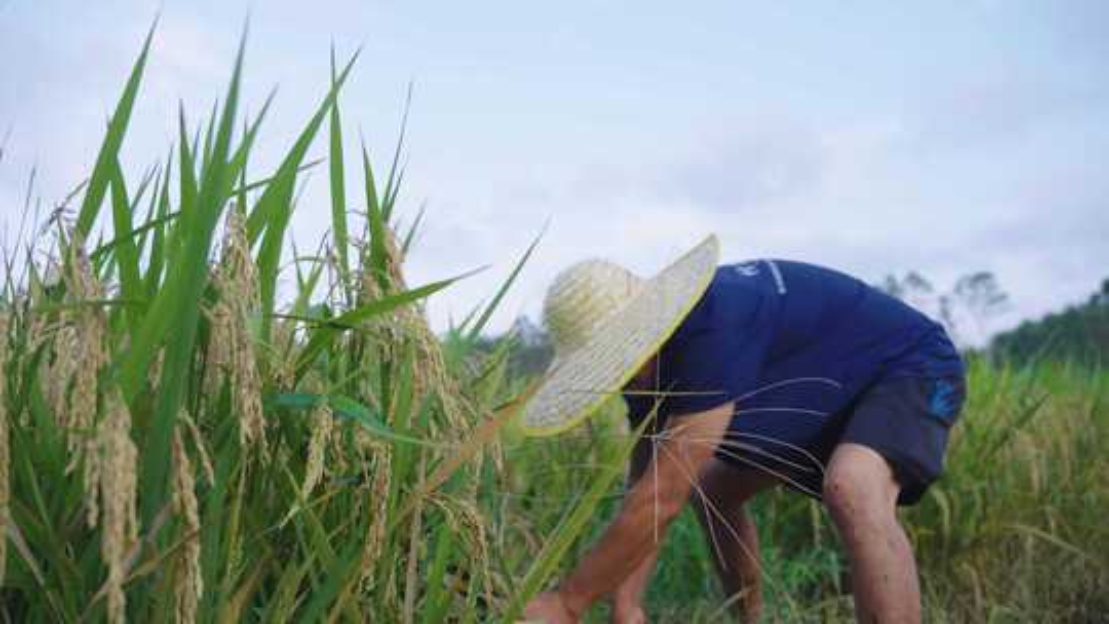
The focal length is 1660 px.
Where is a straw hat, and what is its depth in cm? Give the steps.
Location: (608, 331)
Opposite edges: (522, 425), (709, 237)
Span in the image = sqrt((709 - 522)^2 + (425 - 237)^2) = 265 px
True span ≈ 40.2 cm
Depth = focal length * true span / span in the image = 1660 * 40.2 / 265 = 251.8 cm
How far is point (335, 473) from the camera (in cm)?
174.3
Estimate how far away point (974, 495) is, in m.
3.577
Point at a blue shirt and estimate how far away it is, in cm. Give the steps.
Location: (793, 343)
Opposite edges: (625, 397), (941, 327)
Span in the image = sqrt((941 - 625)^2 + (397 - 327)^2) = 324 px
True span ≈ 52.8 cm
Depth = focal length * true span / span in the image = 1660 * 52.8 / 324 = 270.5 cm
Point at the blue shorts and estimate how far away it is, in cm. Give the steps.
Location: (863, 421)
Opposite edges: (717, 456), (958, 417)
Span in the image = sqrt((958 - 717)^2 + (456 - 417)^2) = 244 px
True span ≈ 39.1 cm
Depth = focal length * true span / span in the image = 1660 * 39.1 / 244 = 266.0 cm
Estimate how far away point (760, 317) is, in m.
2.566
